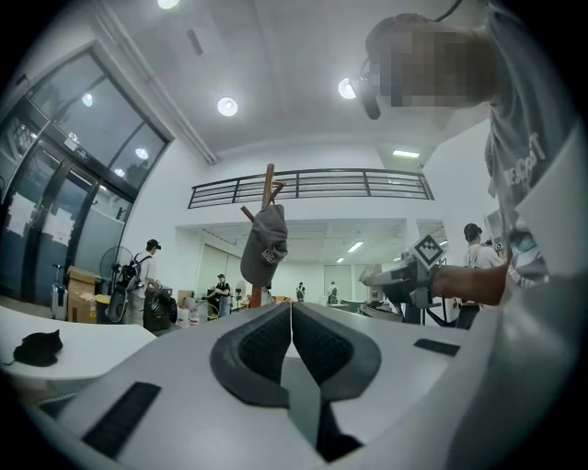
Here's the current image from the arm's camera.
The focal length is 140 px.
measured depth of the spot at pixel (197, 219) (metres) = 2.78
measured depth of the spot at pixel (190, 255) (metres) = 3.31
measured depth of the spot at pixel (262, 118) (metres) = 2.81
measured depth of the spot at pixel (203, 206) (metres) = 2.88
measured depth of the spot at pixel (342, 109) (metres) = 2.60
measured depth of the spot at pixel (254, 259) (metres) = 0.37
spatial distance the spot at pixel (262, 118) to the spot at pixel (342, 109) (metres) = 1.97
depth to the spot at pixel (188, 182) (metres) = 3.14
